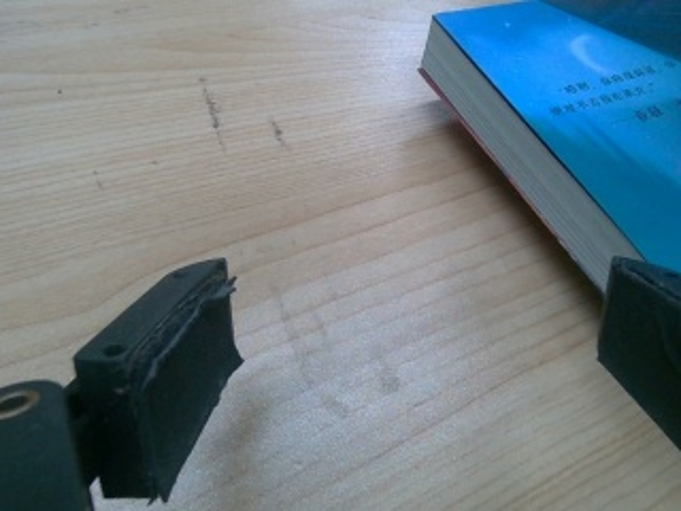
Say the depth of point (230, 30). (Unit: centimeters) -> 20.9
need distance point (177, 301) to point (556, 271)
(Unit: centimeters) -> 12.6
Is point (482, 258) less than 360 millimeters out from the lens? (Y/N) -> Y
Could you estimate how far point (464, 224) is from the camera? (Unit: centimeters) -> 16.1
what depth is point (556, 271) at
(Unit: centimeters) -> 15.4
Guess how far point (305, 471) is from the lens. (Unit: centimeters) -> 11.7
